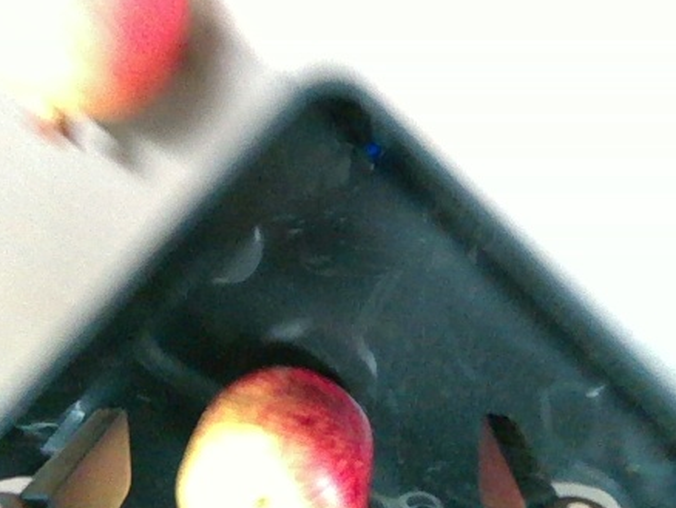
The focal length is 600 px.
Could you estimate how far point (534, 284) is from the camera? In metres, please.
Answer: 0.25 metres
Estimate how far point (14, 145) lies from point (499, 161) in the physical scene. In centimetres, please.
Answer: 21 centimetres
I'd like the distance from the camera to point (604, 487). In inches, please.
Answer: 10 inches
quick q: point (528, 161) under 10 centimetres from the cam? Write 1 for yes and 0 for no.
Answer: 0
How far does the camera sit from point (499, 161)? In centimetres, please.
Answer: 24 centimetres
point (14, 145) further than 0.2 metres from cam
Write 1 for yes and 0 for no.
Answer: 1
